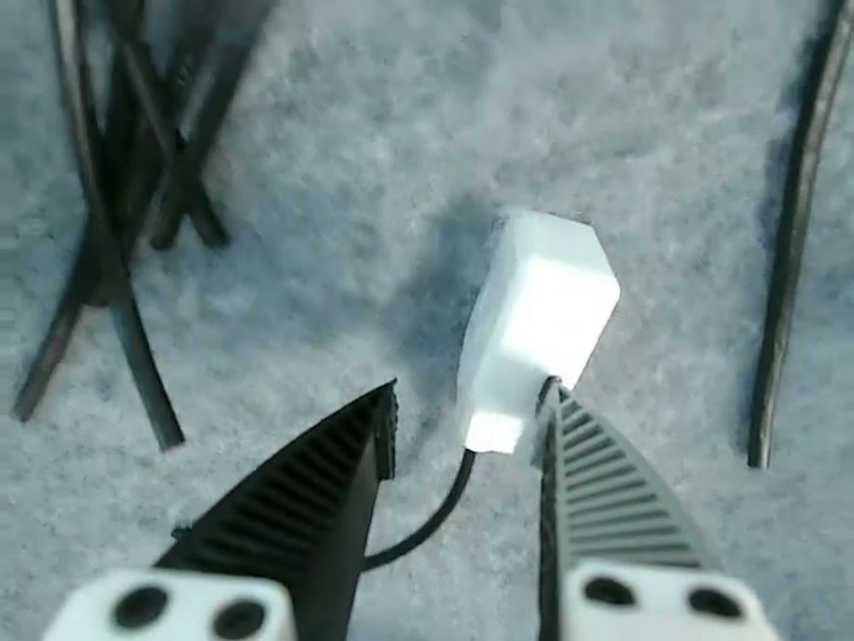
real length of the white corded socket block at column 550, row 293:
0.059 m.
